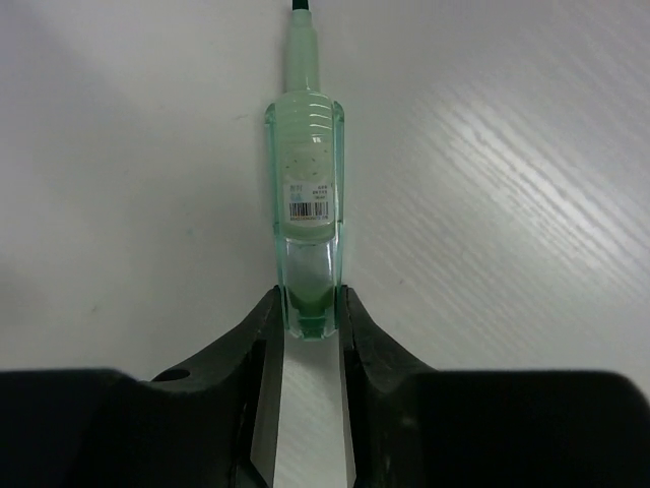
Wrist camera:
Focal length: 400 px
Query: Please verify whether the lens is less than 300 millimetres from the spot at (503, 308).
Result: Yep.
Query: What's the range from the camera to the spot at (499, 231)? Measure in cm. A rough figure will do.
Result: ~14 centimetres.
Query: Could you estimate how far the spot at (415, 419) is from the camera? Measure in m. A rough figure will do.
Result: ~0.03 metres.
